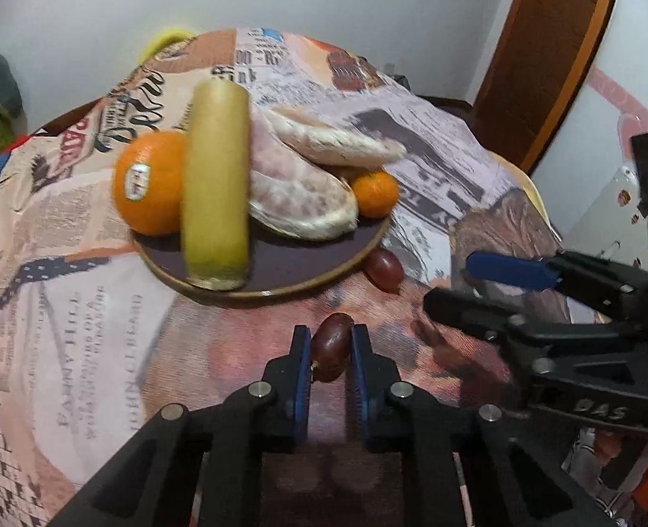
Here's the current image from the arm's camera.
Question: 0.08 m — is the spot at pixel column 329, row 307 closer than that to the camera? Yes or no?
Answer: No.

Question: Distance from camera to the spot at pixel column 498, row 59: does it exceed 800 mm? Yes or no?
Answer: Yes.

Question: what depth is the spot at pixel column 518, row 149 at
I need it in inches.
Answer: Roughly 62.2 in.

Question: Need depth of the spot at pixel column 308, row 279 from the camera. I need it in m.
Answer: Roughly 0.153 m.

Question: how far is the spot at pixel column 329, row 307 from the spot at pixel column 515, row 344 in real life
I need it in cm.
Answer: Roughly 9.7 cm.

